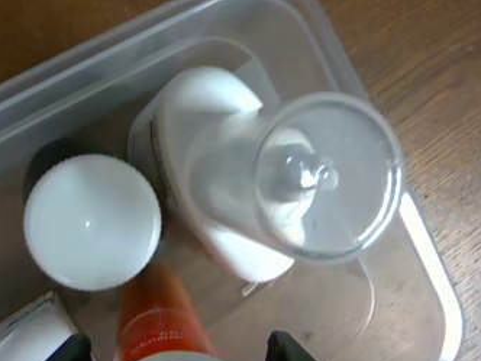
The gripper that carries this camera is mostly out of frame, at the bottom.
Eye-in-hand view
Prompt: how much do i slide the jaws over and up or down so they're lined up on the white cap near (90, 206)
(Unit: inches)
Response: 0.8 in left; 1.0 in up.

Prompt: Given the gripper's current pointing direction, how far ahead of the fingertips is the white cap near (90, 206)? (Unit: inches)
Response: Approximately 0.7 in.

